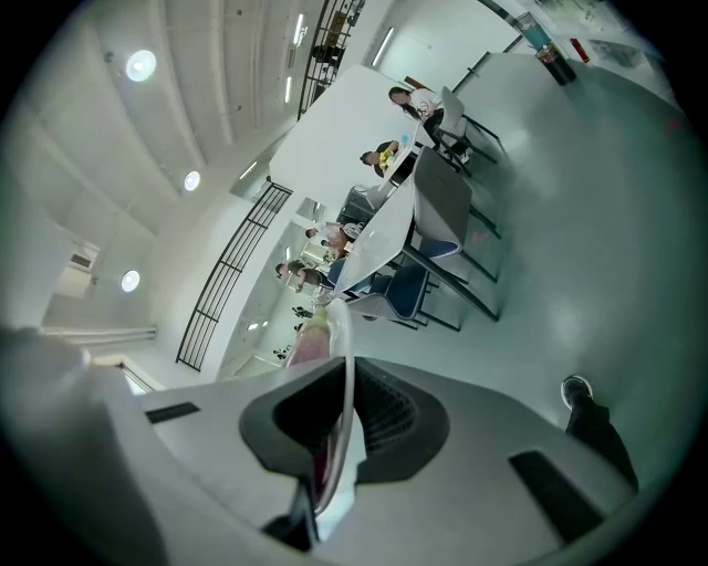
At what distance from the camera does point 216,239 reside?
162.29 inches

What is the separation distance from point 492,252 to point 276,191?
615.7cm

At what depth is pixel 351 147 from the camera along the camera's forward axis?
3.094 m

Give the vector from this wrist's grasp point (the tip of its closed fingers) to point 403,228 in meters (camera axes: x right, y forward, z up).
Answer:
(0.218, 0.581, 0.275)

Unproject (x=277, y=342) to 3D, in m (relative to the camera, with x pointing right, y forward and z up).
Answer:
(-3.145, 6.264, -2.551)

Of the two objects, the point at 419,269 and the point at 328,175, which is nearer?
the point at 419,269

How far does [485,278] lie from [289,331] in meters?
6.897

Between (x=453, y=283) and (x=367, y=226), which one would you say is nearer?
(x=453, y=283)

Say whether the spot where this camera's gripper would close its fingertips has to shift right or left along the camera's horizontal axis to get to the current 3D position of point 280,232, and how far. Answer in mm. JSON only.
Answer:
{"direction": "left", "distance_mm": 2223}

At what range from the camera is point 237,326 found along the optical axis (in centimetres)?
414.4

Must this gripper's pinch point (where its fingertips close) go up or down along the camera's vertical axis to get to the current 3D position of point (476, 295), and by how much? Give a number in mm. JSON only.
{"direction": "down", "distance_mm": 53}

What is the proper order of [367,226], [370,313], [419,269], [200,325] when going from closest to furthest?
[370,313]
[419,269]
[367,226]
[200,325]

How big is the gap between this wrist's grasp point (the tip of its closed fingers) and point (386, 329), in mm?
1844

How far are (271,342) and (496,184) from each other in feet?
25.165

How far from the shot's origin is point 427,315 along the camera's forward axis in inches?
35.40

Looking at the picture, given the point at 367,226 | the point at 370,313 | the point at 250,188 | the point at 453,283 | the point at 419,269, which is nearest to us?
the point at 453,283

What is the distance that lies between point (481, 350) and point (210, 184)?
744.8 centimetres

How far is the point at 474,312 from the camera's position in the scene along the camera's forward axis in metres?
0.941

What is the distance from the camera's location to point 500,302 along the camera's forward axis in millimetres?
789

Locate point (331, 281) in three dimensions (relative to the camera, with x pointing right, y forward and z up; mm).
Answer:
(-280, 2045, -18)

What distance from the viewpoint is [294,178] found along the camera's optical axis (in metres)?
4.506

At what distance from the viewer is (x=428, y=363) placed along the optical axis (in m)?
1.094

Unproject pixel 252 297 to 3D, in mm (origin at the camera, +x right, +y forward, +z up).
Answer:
(-3042, 4571, -544)

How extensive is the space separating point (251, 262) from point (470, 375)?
5.195 metres

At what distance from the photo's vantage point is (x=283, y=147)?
139.93 inches

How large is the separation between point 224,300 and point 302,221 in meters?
3.307

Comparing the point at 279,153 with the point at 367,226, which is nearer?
the point at 367,226
